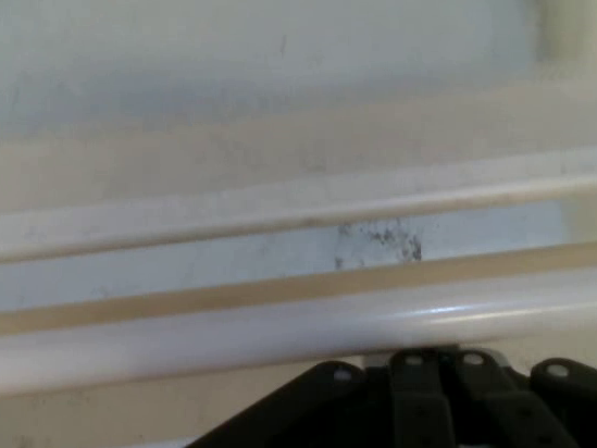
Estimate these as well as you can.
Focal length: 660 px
- If I drew a straight line from pixel (461, 115) to pixel (294, 201), how long would it be? (in mm) Number only.
= 43
- Assess if pixel (461, 115) is at a larger distance from the camera than pixel (360, 71). (Y/N)
= N
- Checking: how far is pixel (294, 201) from my camera right now? (in mm) Number only.
= 128
- Given pixel (564, 306) and pixel (212, 259), return the one closer to the camera.
= pixel (564, 306)
- Find the distance between pixel (131, 82) and the camera. (in mm) Number only.
= 295
- Pixel (119, 280) is how far from the camera? (in mm) Number only.
= 260
- Give me the direct distance from pixel (119, 280) to pixel (564, 306). (in mm) Number only.
= 168
